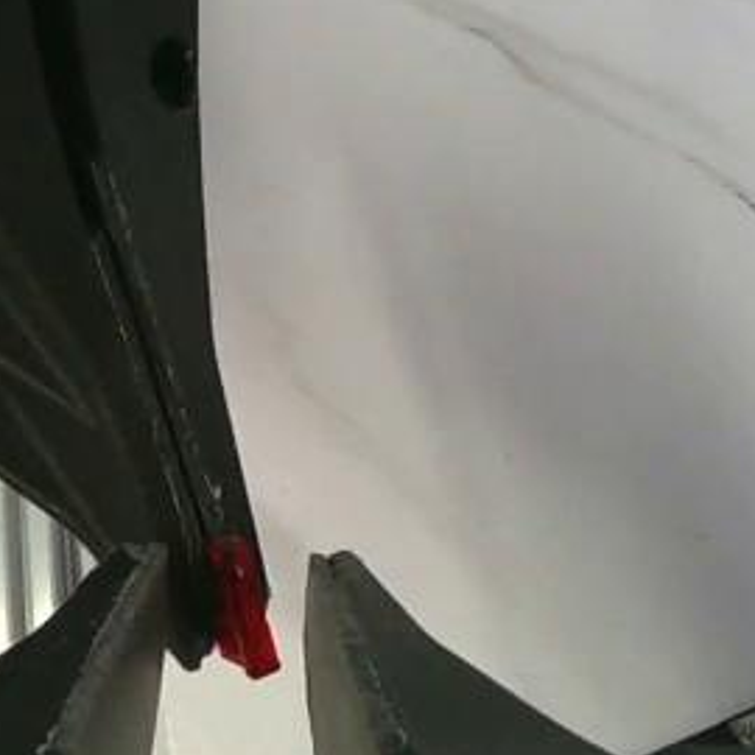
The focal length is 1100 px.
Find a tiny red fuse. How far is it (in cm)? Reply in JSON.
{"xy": [241, 638], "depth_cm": 15.4}
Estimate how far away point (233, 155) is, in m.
0.51
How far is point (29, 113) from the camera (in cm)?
14.2
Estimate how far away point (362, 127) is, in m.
0.50
